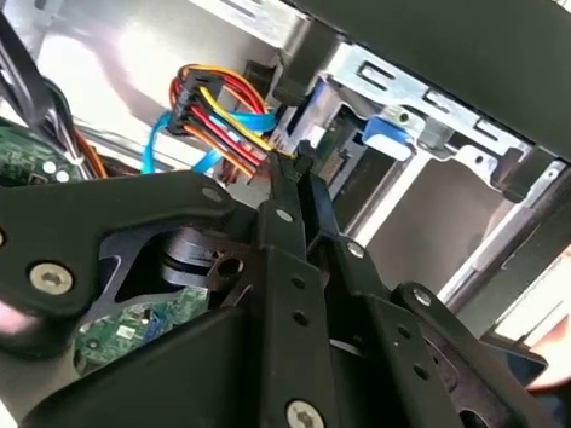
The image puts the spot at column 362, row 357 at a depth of 9.4 centimeters.
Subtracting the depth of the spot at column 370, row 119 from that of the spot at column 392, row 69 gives -2.2 centimeters.
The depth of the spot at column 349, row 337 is 10.3 centimeters.
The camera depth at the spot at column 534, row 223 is 18.4 centimeters.
